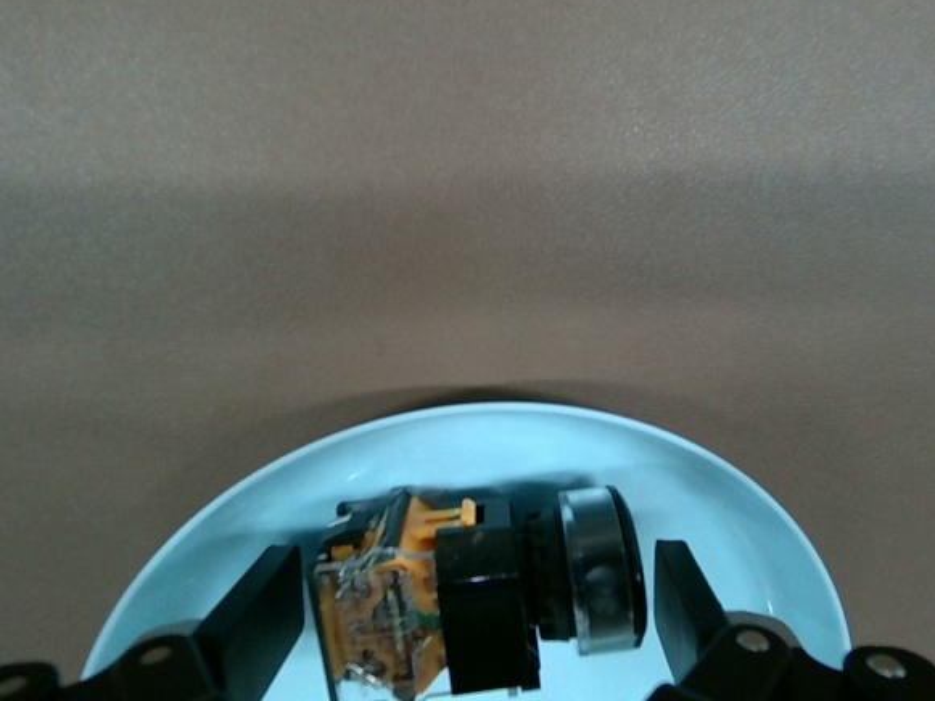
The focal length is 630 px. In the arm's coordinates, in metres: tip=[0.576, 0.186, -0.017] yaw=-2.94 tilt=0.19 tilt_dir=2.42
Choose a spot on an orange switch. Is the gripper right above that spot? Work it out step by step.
Orange switch: pixel (422, 605)
Where the gripper would land: (480, 557)
Offset right in the image ≈ -0.013 m
Offset up in the image ≈ 0.014 m, after correcting for the viewing angle (in raw pixels, the point is below the landing spot)
Image right, in the arm's axes = (cos(yaw), sin(yaw)) = (cos(-2.94), sin(-2.94)) = (-0.980, -0.200)
Image up, in the arm's axes = (-sin(yaw), cos(yaw)) = (0.200, -0.980)
Move = offset right × image right + offset up × image up = -0.013 × (-0.980, -0.200) + 0.014 × (0.200, -0.980) = (0.016, -0.011) m
Target = tip + move = (0.576, 0.186) + (0.016, -0.011) = (0.592, 0.175) m
Length of the move = √(0.016² + (-0.011)²) = 0.019 m
Lined up (within 0.02 m)? 0.019 < 0.02, so yes
